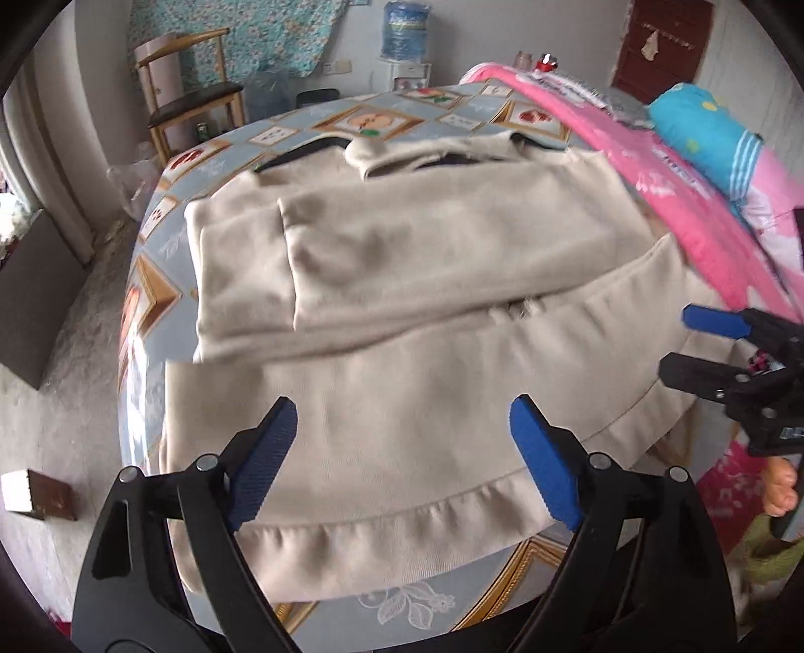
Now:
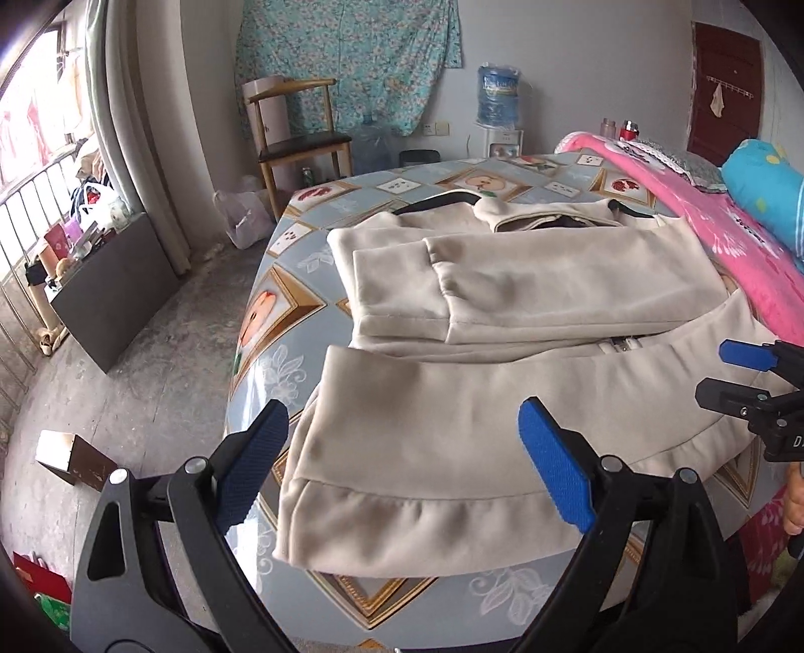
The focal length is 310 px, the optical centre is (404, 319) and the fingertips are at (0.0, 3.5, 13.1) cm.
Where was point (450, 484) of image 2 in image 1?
[307, 506]
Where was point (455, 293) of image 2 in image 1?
[304, 266]
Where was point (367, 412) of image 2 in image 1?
[214, 432]
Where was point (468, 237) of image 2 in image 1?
[332, 190]
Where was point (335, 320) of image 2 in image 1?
[190, 314]
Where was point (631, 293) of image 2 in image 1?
[534, 240]
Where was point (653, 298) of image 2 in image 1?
[561, 246]
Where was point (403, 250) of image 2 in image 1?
[254, 219]
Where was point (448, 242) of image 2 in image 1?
[307, 200]
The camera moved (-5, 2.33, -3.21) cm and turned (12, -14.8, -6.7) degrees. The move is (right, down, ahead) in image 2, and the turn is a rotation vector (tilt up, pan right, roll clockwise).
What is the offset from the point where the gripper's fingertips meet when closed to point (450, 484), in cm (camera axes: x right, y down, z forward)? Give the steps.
In image 1: (307, 506)
Lens distortion: too large to triangulate
Depth ≈ 14.1 cm
Right of the camera ≈ 2.4 cm
Down from the camera ≈ 8.4 cm
Offset = (right, down, depth) − fingertips = (2.4, 8.4, 14.1) − (0.0, 3.5, 13.1) = (2.4, 4.9, 1.0) cm
Between the fingers? no
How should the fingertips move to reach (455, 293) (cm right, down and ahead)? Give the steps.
In image 1: (304, 266)
Lens distortion: small
Without the rotation = (304, 266) rotated by (-12, 14.8, 6.7) degrees = (391, 326)
Shift in x = 391 − 455 = -64 px
Pixels from centre = 391 − 404 = -13 px
Depth = (focal length × move right − pixels from centre × move ahead) / shift = (310 × (-5) − (-13) × (-3.21)) / (-64) = (-1550 − 41.73) / (-64) = -1591.73 / (-64) = 24.9 cm
Right of the camera = (x − centre x) × depth / focal length = (455 − 404) × 24.9 / 310 = 4.1 cm
Down from the camera = (y − centre y) × depth / focal length = (293 − 319) × 24.9 / 310 = -2.1 cm
Offset = (right, down, depth) − fingertips = (4.1, -2.1, 24.9) − (0.0, 3.5, 13.1) = (4.1, -5.6, 11.8) cm
Between the fingers? no
